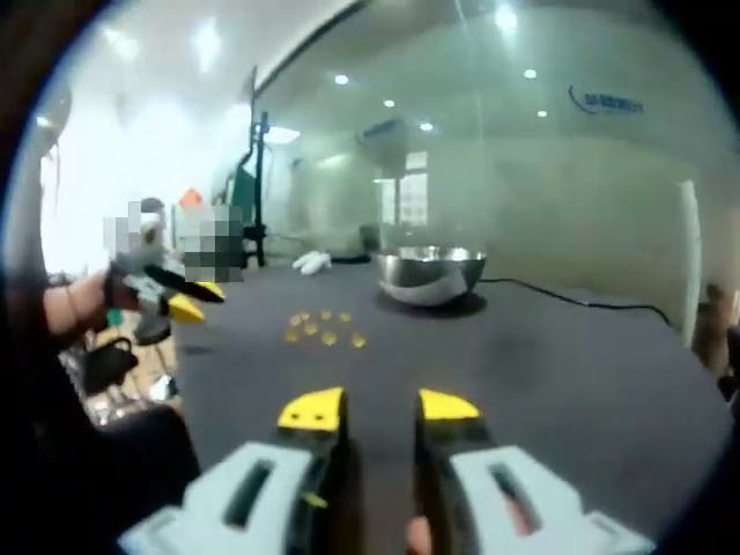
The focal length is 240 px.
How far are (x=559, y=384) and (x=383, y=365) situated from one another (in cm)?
18.0

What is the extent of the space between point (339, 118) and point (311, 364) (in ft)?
3.667

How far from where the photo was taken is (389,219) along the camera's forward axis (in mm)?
884

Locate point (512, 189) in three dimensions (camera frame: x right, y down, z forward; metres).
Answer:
(0.357, -0.249, 0.558)

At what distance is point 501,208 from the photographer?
0.596 metres

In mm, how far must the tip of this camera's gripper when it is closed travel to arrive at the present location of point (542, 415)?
127

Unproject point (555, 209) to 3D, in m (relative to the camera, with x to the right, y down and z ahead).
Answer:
(0.446, -0.182, 0.487)

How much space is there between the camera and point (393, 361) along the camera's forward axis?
0.244 metres

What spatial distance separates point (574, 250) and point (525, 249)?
0.141 m

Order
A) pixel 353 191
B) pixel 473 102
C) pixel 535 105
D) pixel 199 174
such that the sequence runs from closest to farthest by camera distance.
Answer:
pixel 535 105, pixel 473 102, pixel 353 191, pixel 199 174

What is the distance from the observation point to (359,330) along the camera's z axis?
12.71 inches

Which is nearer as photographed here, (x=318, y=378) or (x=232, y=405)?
(x=232, y=405)

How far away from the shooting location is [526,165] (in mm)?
514

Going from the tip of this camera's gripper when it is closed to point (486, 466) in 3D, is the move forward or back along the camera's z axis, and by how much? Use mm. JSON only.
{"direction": "back", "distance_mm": 78}

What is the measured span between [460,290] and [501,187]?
0.416 metres

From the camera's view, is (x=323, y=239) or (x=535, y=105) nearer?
(x=535, y=105)

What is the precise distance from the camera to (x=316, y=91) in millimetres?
1029

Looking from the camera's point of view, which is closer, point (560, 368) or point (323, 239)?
point (560, 368)

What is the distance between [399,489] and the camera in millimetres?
98

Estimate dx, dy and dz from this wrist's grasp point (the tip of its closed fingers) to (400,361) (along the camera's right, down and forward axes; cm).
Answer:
(0.9, 2.8, 11.5)

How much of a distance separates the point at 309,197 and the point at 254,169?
35.2cm

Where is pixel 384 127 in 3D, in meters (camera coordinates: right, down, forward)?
(0.012, -0.584, 0.796)

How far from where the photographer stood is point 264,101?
5.041 ft

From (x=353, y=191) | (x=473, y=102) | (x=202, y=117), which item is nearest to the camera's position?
(x=473, y=102)

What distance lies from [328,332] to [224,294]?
1.161 ft

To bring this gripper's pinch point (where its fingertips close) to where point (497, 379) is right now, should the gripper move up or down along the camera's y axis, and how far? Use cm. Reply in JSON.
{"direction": "down", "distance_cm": 3.8}

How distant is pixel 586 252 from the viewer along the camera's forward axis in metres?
0.445
